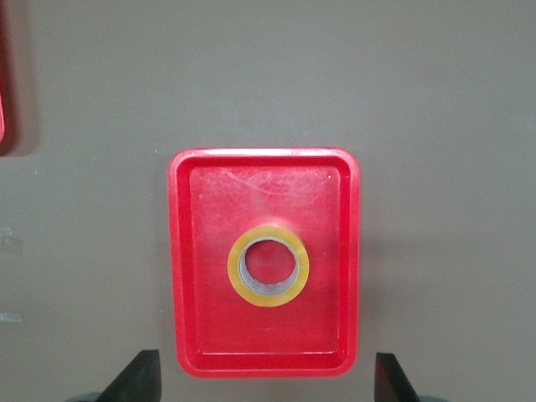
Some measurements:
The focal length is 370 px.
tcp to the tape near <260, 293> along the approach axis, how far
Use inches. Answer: 13.1 in.
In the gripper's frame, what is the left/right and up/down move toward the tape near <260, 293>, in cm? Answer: Left by 3.4 cm; down by 6.8 cm.
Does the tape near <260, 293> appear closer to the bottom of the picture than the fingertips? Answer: No.
